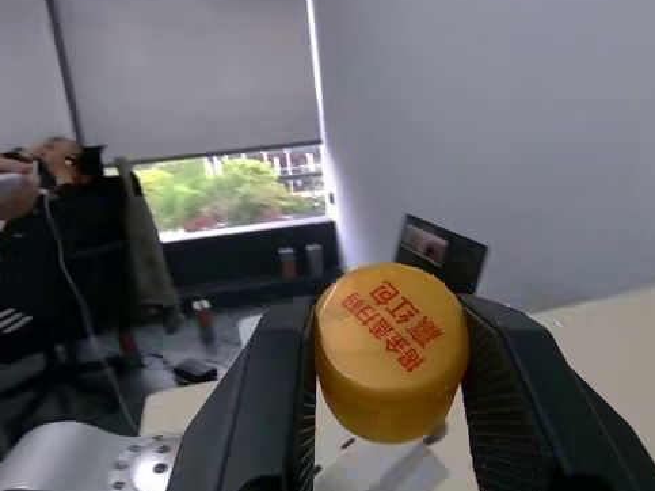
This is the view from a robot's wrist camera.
What's the camera's distance to the yellow cap near 391,347? Reply in plain English.
Answer:
From the viewpoint of this photo, the yellow cap near 391,347 is 3 in away.
please estimate depth for point 549,338
Reply in plain English.
Answer:
The z-distance from the camera to point 549,338 is 3 in.
From the camera's point of view, is point 261,408 or point 400,318 farther away? Reply in plain English.
Answer:
Of point 400,318 and point 261,408, the one farther from the camera is point 400,318.
Is point 521,423 less than 1 in out from the lens?
Answer:
no
How distant is point 505,389 from point 400,318? Reply in plain English.
Answer:
The distance separating point 400,318 and point 505,389 is roughly 1 in.
